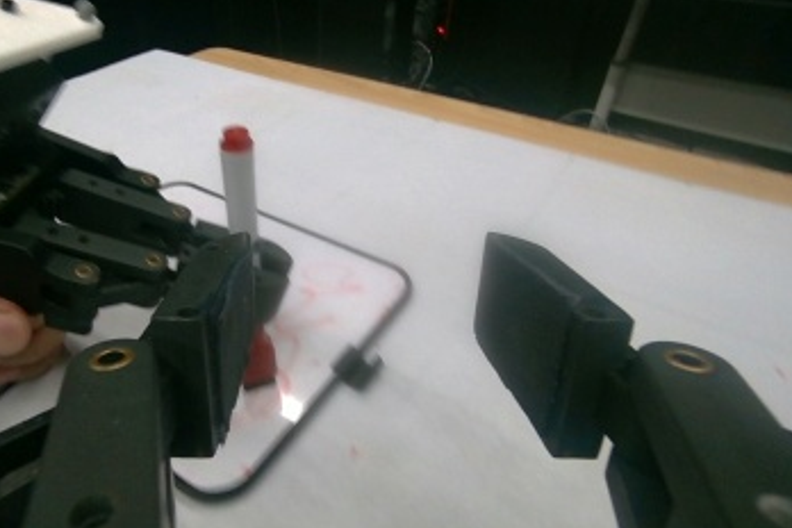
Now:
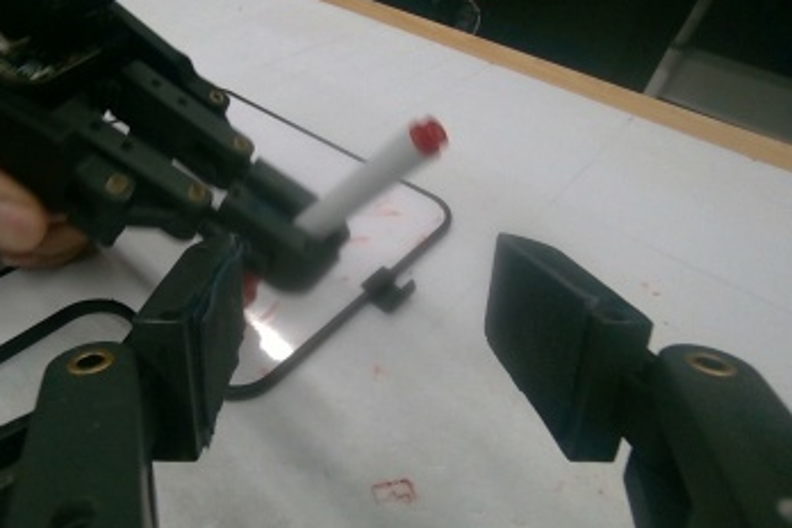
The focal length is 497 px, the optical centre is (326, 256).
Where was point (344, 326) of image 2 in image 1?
[319, 411]
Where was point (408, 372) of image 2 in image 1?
[384, 449]
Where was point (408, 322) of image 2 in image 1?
[380, 397]
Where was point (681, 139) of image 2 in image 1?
[620, 173]
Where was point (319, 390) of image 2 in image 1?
[301, 481]
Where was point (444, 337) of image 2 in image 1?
[416, 409]
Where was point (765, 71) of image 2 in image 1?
[703, 77]
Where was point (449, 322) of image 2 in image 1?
[419, 391]
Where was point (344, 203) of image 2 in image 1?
moved
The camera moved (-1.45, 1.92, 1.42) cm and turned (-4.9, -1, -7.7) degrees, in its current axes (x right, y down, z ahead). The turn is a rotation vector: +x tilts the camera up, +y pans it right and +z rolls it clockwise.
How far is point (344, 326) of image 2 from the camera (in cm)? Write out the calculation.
Match in image 1: (319, 411)
Lens distortion: small
Without the rotation = (319, 411) rotated by (4.9, 1, 7.7) degrees = (310, 364)
Parallax in y = 364 - 326 = 38 px
Pixels from centre = 364 - 256 = 108 px
Depth = (focal length · move down - pixels from centre · move ahead) / parallax = (497 · 1.92 - 108 · 1.42) / 38 = (954.24 - 153.36) / 38 = 800.88 / 38 = 21.1 cm
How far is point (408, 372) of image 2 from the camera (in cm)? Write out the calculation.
Match in image 1: (384, 449)
Lens distortion: small
Without the rotation = (384, 449) rotated by (4.9, 1, 7.7) degrees = (368, 408)
Parallax in x = 368 - 408 = -40 px
Pixels from centre = 368 - 326 = 42 px
Depth = (focal length · move right - pixels from centre · move ahead) / parallax = (497 · (-1.45) - 42 · 1.42) / (-40) = (-720.65 - 59.64) / (-40) = -780.29 / (-40) = 19.5 cm
